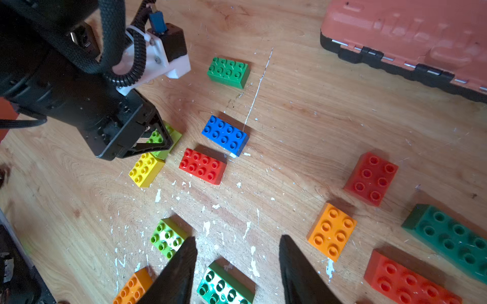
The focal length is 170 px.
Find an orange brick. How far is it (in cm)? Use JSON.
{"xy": [331, 231], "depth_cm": 18.8}
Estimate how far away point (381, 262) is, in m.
0.172
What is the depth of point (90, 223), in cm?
30.2
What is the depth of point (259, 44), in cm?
29.1
